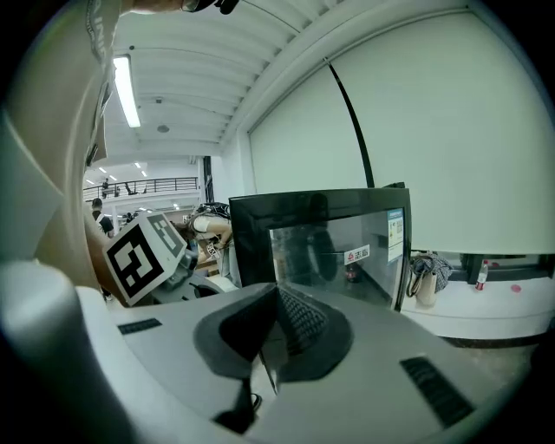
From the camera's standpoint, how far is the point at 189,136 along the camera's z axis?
223.1 centimetres

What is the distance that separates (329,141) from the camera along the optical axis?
1088 mm

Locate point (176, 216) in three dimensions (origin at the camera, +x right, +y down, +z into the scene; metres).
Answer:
(-4.520, -0.095, 4.944)

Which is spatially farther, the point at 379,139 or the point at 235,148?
the point at 235,148

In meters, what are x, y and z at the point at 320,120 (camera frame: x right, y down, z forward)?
(0.422, -0.995, 1.108)

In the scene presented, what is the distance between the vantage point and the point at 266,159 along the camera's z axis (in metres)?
1.885

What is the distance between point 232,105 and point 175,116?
1018 millimetres

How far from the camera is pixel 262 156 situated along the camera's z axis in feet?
6.448

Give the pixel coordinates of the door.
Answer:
(334, 252)

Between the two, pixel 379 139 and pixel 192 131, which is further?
pixel 192 131

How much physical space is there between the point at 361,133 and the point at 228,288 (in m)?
1.771

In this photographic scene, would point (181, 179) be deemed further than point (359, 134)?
Yes

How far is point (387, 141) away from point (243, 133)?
2262 millimetres

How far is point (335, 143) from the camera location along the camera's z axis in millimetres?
1053

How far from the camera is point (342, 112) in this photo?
91.7cm

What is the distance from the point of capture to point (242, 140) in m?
2.129

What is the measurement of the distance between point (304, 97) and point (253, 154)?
4.117ft

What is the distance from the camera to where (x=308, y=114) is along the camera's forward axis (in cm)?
120.0
